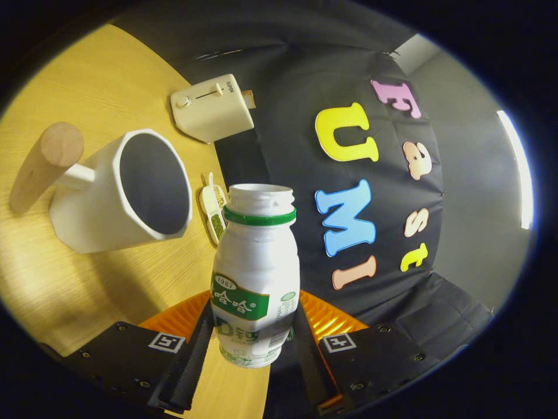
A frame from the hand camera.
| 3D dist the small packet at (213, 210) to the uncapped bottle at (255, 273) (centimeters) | 42.9 |
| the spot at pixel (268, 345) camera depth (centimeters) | 10.2 |
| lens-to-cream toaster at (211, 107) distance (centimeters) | 36.2 |
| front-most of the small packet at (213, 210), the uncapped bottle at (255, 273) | uncapped bottle |
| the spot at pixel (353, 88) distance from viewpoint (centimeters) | 76.4 |
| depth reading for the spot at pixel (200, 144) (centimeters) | 57.1 |
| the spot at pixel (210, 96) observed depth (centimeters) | 35.3 |
